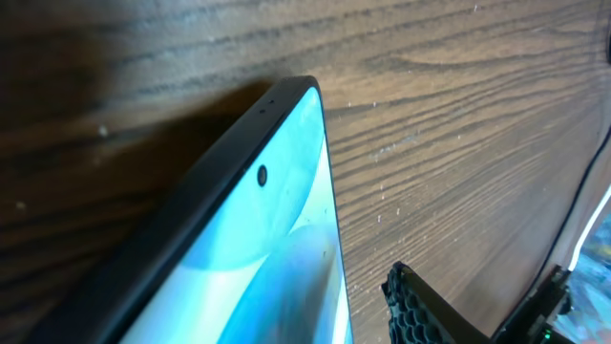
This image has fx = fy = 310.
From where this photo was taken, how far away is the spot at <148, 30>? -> 6.0 cm or so.
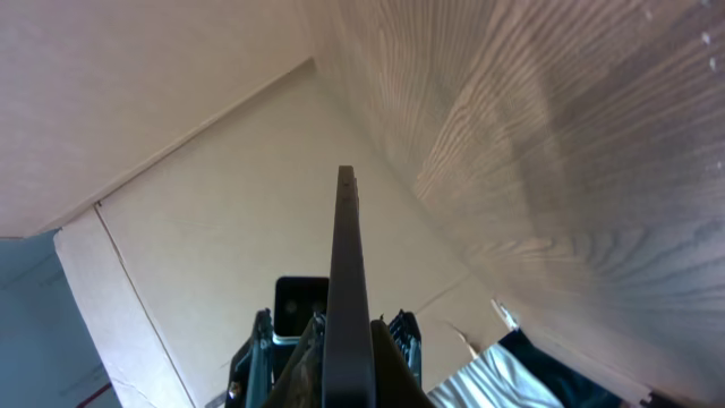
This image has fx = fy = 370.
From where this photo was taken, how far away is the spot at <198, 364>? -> 82.9 cm or so.
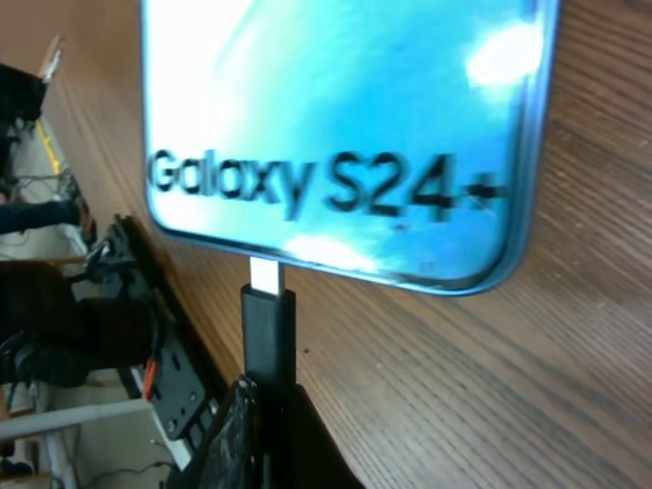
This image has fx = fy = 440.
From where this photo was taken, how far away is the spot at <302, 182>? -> 7.1 cm or so.
